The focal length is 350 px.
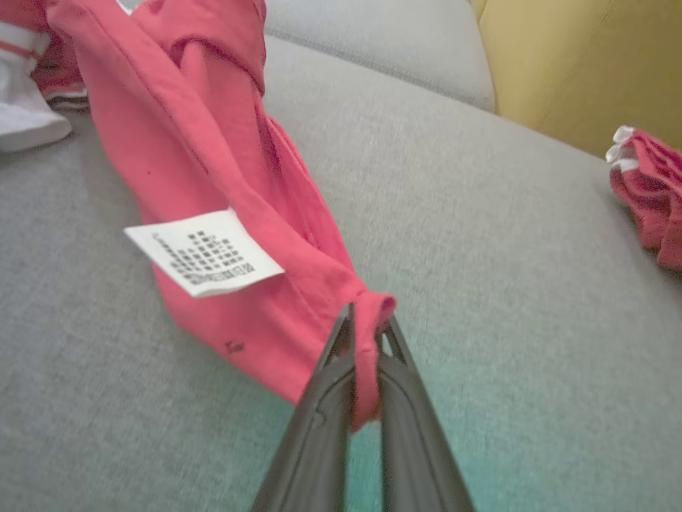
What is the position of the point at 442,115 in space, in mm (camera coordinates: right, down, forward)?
(88, -120, 305)

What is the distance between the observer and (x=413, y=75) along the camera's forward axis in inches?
21.51

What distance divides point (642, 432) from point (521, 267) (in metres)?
0.09

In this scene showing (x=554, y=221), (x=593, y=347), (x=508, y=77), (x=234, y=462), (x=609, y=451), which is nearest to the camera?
(x=234, y=462)

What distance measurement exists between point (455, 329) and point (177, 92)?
15.4 cm

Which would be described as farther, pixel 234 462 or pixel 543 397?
pixel 543 397

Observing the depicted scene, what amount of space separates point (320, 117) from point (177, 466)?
0.21 metres

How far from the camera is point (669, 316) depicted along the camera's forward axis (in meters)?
0.19

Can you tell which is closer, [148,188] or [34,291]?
[34,291]

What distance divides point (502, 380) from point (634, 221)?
21.9 cm

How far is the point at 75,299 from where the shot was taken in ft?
0.42

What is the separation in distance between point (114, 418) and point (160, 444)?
0.056ft

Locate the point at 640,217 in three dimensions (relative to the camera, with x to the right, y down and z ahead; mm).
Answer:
(218, -29, 241)

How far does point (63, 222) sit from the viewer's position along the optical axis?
0.15m

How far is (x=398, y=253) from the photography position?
173 millimetres

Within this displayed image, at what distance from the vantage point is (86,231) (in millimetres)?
148

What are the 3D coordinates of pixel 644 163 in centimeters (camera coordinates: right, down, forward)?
(21.8, -6.7, 23.9)

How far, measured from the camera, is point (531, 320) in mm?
164

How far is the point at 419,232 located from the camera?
18.7cm

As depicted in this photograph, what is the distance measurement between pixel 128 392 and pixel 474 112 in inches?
13.63

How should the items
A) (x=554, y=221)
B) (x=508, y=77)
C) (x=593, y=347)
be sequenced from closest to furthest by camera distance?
(x=593, y=347) → (x=554, y=221) → (x=508, y=77)

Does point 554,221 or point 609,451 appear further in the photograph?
point 554,221

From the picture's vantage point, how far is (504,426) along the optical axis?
4.93 inches
